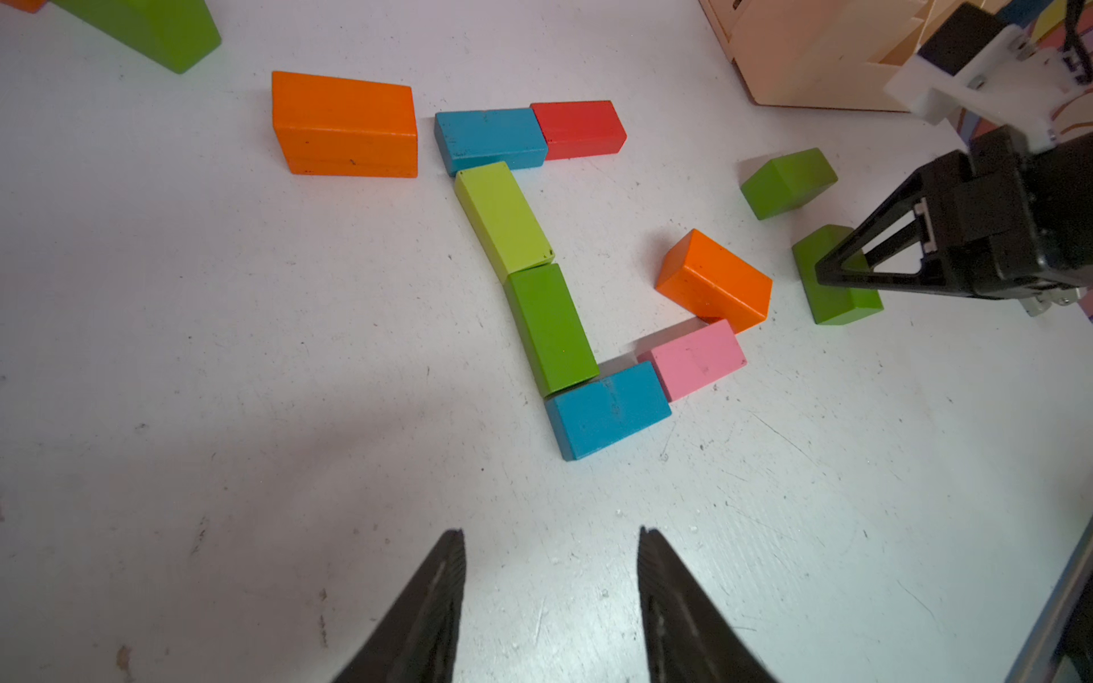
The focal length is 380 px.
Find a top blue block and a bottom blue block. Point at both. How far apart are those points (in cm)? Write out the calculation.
Top blue block: pixel (480, 138), depth ≈ 21.3 cm
Bottom blue block: pixel (612, 406), depth ≈ 18.8 cm
Gap across the image ≈ 15.2 cm
Depth gap = 21.3 - 18.8 = 2.5 cm
Distance = √(gap across the image² + depth gap²) = √(15.2² + 2.5²) = 15.4 cm
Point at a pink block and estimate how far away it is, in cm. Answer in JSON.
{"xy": [696, 359], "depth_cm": 21.2}
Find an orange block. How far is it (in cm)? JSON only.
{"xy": [343, 124], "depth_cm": 17.3}
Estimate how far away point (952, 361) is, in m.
0.31
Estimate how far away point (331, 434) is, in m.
0.16
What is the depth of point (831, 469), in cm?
23.8
